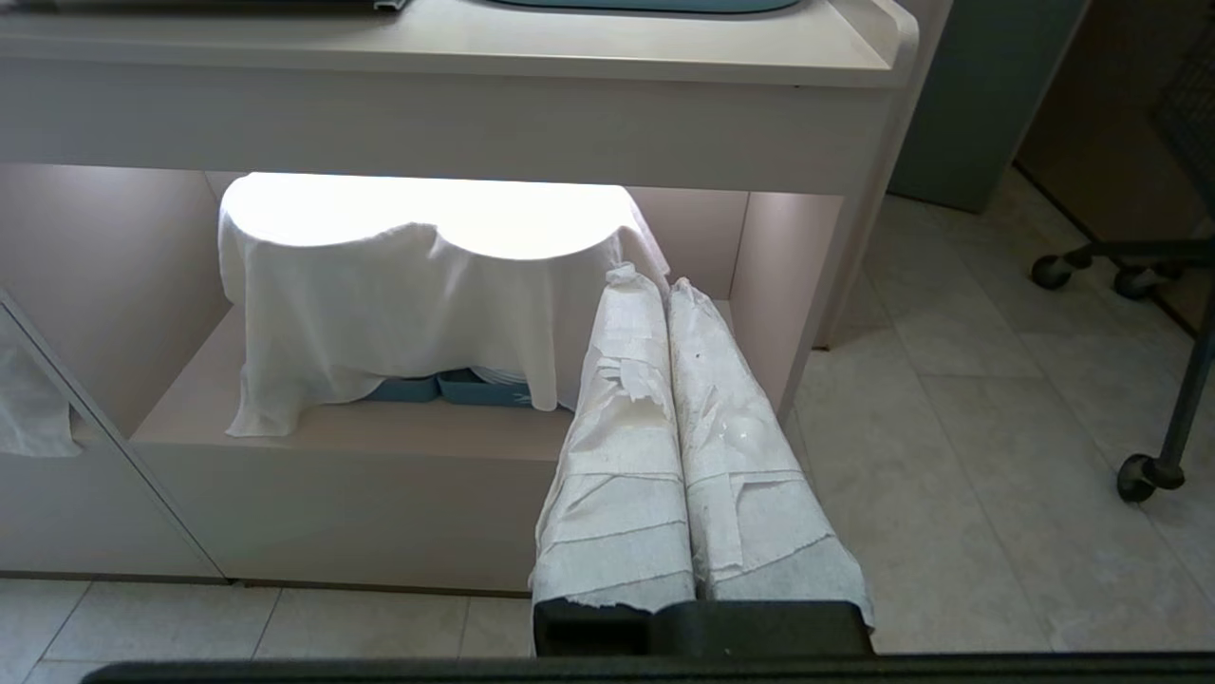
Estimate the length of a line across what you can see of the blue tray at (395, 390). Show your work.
Actual span ≈ 9.5 cm
Endpoints: (371, 392), (439, 388)
Span in pixels = √((439 − 371)² + (392 − 388)²) = 68 px
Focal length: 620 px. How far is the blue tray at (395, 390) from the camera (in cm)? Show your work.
Depth = focal length × actual span ÷ span in pixels = 620 × 9.5 ÷ 68 = 86.6 cm
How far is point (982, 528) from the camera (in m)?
1.211
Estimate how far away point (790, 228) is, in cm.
70.6
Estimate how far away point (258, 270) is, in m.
0.749
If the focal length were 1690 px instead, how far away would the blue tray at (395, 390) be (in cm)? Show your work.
Depth = focal length × actual span ÷ span in pixels = 1690 × 9.5 ÷ 68 = 236.1 cm
